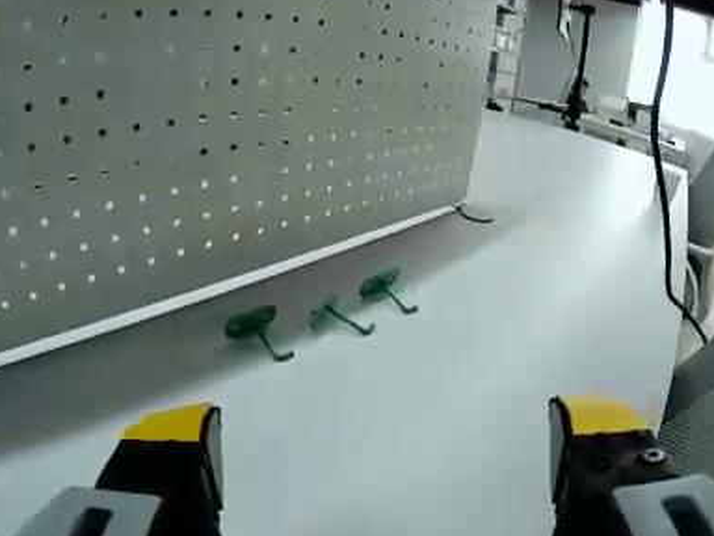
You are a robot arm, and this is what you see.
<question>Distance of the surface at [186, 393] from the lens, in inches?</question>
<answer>9.4</answer>
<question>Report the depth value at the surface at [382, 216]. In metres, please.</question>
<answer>0.453</answer>
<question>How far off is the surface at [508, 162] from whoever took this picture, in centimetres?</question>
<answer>87.3</answer>
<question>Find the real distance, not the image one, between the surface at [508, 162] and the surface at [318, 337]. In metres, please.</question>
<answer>0.755</answer>
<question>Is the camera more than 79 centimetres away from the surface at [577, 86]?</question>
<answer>yes</answer>
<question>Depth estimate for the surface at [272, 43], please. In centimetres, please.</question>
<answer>26.4</answer>
